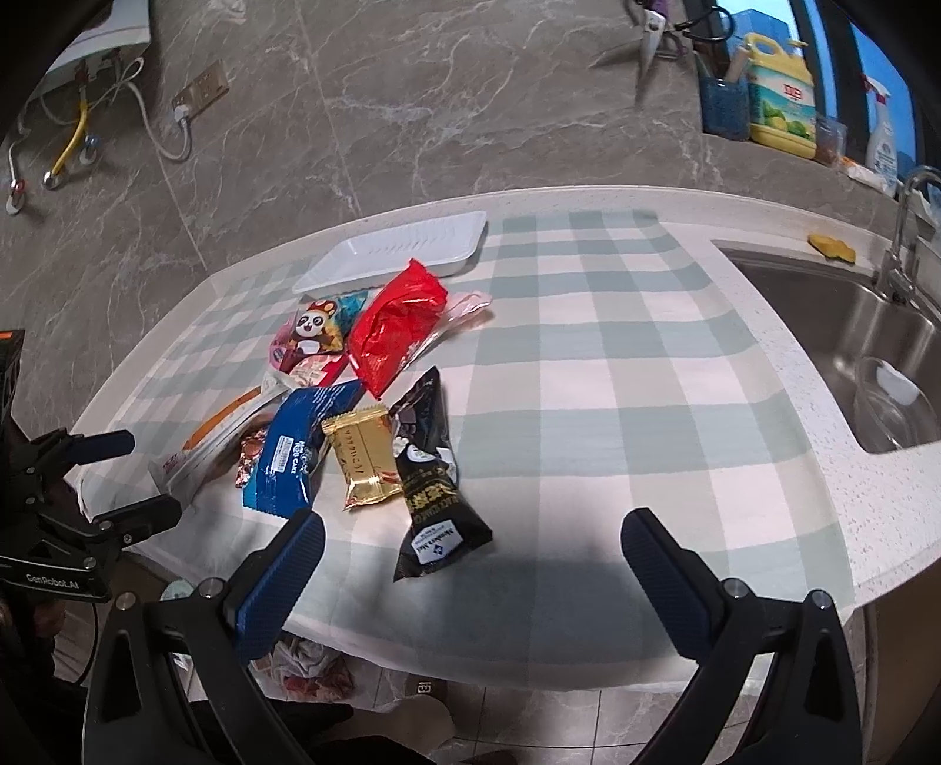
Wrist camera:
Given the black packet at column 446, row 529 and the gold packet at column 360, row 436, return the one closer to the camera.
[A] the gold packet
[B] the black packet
[B] the black packet
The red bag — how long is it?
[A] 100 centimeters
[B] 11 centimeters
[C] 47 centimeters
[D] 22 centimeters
[B] 11 centimeters
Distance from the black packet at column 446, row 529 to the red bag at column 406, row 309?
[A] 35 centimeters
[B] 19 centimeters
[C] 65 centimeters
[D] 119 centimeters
[B] 19 centimeters
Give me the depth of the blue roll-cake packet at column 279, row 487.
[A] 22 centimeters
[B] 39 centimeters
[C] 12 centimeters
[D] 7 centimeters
[A] 22 centimeters
